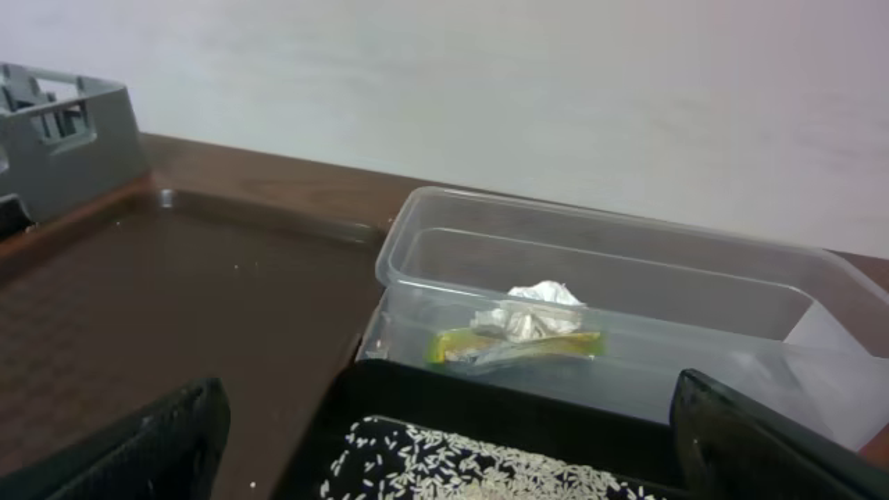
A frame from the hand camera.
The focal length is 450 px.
how much do we shift the wrist sideways to center the fingers on the large dark brown serving tray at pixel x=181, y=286
Give it in cm. Just the number. Count right as positive.

-21.6

Would the hand remain short of the large dark brown serving tray following a 50 centimetres forward move along its axis? Answer yes or no.

No.

